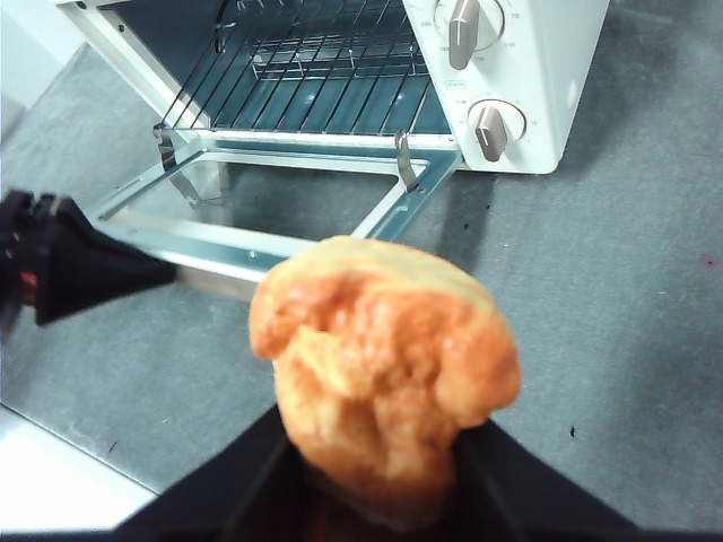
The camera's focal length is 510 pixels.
The oven at pixel (x=542, y=68) is at a depth of 27.6 cm.
From the viewpoint of this photo, the golden-orange bread at pixel (x=384, y=361) is 8.0 cm away.
Judging by eye, the spot at pixel (x=312, y=197) is 46.6 cm from the camera.
Between the spot at pixel (x=50, y=237) and the spot at pixel (x=269, y=145), the nearer to the camera turns out to be the spot at pixel (x=50, y=237).
